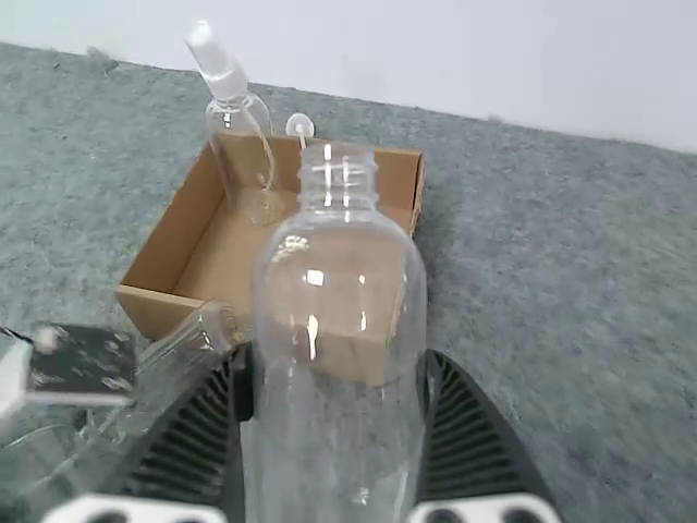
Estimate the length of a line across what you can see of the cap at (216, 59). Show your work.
True span ~ 2.1 cm
Opposite edges: (199, 70), (228, 53)
Span in pixels = sqrt((228 - 199)**2 + (70 - 53)**2) = 34 px
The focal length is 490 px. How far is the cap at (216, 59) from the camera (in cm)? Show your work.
Depth = focal length * true span / span in pixels = 490 * 2.1 / 34 = 30.3 cm
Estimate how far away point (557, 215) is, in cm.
42.1
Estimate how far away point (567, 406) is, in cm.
32.4
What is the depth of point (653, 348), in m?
0.350
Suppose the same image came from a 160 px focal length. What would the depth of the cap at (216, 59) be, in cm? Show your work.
Depth = focal length * true span / span in pixels = 160 * 2.1 / 34 = 9.9 cm
